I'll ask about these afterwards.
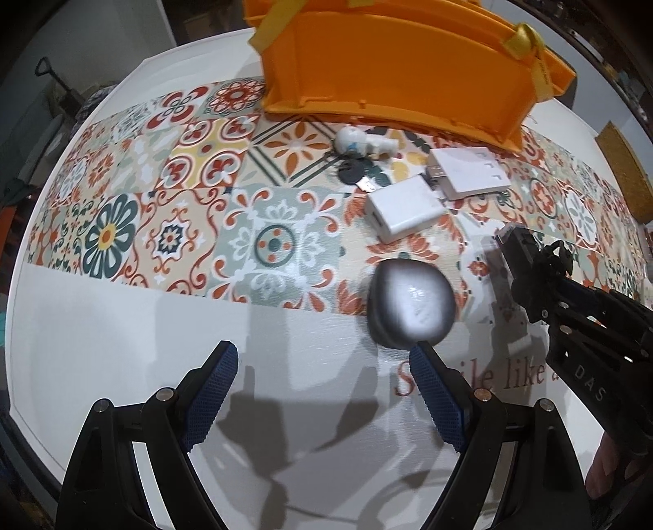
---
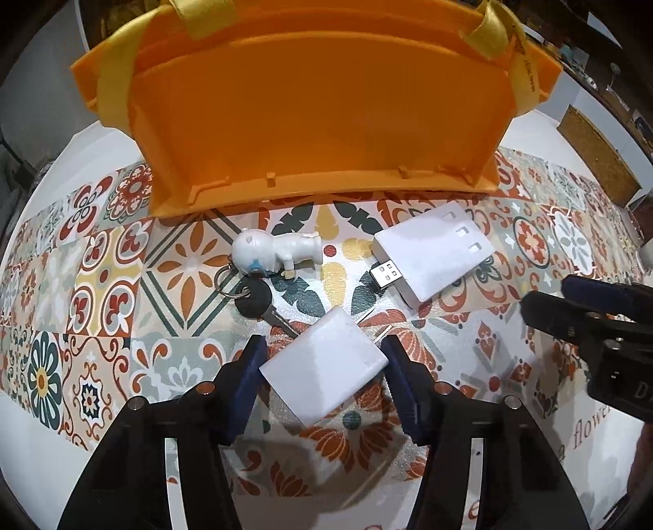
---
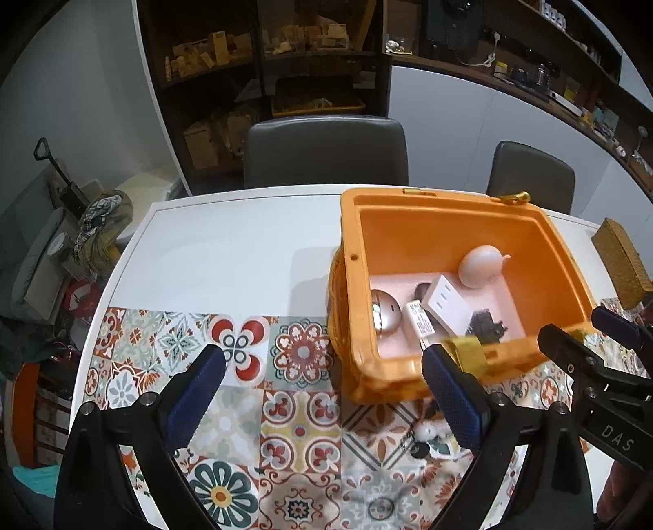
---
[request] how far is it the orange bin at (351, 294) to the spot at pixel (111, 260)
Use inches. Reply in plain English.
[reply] About 47.2 inches apart.
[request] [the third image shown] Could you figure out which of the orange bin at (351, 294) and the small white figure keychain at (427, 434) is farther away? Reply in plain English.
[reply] The small white figure keychain is further.
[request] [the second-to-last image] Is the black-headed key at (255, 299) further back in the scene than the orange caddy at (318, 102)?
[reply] yes
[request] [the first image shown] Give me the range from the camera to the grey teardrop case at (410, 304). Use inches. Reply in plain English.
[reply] It's 5.4 inches away.
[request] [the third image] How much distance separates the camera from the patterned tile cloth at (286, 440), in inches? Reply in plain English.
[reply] Roughly 9.4 inches.
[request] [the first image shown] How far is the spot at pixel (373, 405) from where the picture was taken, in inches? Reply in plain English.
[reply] It's about 5.6 inches away.
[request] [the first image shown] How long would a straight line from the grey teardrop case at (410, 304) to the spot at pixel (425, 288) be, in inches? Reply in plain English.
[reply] Around 0.5 inches.
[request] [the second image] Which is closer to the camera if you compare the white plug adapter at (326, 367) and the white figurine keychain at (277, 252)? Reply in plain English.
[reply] Looks like the white plug adapter.
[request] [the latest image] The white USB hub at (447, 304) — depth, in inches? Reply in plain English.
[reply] The camera is 10.8 inches from the white USB hub at (447, 304).
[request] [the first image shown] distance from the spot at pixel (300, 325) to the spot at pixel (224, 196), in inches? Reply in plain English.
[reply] ~4.7 inches
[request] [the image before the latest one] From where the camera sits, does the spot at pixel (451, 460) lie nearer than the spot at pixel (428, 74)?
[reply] yes
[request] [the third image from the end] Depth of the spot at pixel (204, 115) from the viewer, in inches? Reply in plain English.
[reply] Close to 8.8 inches.
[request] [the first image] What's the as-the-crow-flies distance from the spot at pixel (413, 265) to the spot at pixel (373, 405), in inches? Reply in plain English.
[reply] Around 3.6 inches, point to point.
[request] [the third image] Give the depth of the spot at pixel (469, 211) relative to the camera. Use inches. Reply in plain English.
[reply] I'd estimate 10.0 inches.
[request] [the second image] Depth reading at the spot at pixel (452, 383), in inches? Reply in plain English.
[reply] About 4.7 inches from the camera.
